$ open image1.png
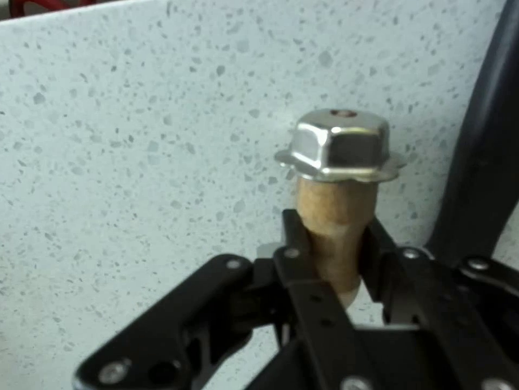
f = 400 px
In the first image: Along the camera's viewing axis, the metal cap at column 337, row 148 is 5 inches out.
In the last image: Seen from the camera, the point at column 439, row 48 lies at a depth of 6 inches.
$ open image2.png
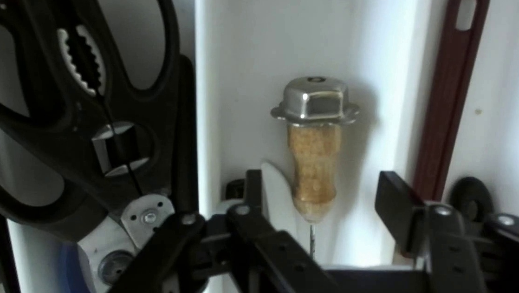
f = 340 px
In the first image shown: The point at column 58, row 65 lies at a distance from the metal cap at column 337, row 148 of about 5 inches.
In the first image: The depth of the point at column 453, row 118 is 6 inches.
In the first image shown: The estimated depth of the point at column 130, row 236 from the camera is 8 inches.
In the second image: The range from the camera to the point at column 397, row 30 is 6 inches.
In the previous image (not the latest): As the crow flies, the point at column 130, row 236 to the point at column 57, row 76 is 3 inches.
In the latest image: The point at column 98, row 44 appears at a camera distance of 5 inches.
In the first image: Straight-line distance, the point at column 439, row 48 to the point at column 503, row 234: 3 inches.
